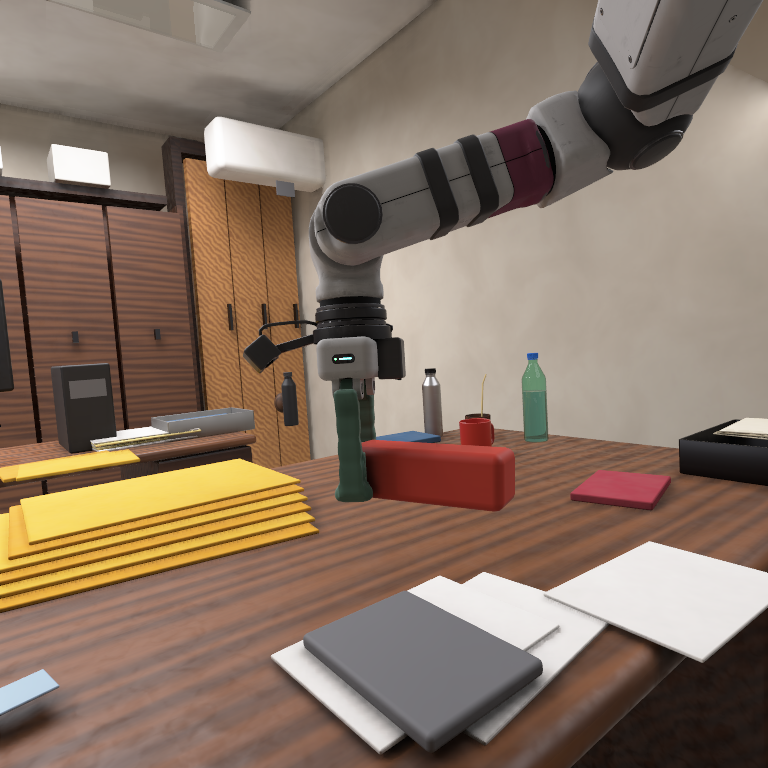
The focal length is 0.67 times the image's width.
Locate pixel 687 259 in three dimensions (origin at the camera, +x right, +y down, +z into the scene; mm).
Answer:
(1173, -481, 2014)

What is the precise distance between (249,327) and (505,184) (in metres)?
3.87

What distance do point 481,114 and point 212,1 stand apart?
1519 mm

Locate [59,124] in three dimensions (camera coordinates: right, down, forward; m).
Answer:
(-2.445, -1.955, 3.926)

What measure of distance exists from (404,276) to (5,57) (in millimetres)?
2760

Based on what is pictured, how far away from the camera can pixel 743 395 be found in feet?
6.26

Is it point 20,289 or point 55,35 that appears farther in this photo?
point 20,289

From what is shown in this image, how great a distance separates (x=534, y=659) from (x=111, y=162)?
4757 mm

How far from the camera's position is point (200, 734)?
0.49 meters

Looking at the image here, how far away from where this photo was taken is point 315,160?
3877 mm

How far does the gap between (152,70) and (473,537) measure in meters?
3.79

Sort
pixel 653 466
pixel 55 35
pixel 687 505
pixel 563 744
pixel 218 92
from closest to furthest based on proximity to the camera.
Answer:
1. pixel 563 744
2. pixel 687 505
3. pixel 653 466
4. pixel 55 35
5. pixel 218 92

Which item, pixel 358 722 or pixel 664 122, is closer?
pixel 664 122

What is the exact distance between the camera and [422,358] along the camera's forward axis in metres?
3.27

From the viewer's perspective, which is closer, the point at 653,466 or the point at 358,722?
the point at 358,722

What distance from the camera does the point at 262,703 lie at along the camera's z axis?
1.744 ft

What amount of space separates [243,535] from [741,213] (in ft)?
6.52

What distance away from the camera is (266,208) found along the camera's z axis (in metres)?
4.15

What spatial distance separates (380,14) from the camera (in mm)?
2987

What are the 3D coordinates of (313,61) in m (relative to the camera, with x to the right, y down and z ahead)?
(-0.464, -2.122, 3.428)

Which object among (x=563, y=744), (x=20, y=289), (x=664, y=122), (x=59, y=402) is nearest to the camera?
(x=664, y=122)

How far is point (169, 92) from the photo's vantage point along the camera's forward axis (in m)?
3.71

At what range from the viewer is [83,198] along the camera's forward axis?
3.49m
